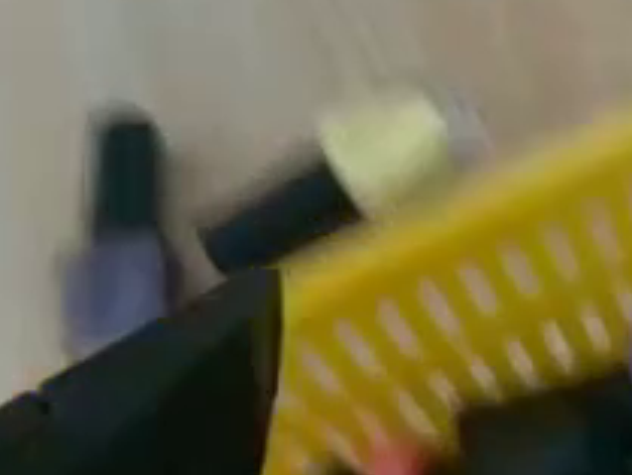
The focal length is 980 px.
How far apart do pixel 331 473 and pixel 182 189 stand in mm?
98

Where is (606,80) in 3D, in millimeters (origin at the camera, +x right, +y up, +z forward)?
(63, 34, 202)

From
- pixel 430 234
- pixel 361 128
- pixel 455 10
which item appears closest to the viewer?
pixel 430 234

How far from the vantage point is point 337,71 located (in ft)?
0.76

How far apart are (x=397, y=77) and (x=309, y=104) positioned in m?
0.02

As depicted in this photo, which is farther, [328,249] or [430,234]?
[328,249]

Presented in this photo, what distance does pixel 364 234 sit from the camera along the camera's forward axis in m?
0.21

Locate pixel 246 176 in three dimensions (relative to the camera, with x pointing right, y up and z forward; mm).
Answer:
(-15, 14, 227)

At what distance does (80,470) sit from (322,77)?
0.17 meters

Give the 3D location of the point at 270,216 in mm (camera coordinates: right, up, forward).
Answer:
(-8, 5, 204)

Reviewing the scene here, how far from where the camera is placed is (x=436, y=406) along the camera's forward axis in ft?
0.53

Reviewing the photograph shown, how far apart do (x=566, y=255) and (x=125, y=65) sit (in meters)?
0.15

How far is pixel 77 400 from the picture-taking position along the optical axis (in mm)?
77

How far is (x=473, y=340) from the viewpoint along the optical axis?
0.15 metres

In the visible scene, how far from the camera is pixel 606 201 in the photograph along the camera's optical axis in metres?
0.14

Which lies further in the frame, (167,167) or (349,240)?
(167,167)

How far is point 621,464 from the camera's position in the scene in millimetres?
139

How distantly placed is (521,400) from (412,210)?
6.1cm

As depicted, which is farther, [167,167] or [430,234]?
[167,167]

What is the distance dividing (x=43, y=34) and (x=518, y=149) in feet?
0.46

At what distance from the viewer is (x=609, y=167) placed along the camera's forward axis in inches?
5.31

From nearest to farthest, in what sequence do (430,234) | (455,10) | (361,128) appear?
1. (430,234)
2. (361,128)
3. (455,10)

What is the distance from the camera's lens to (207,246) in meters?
0.21
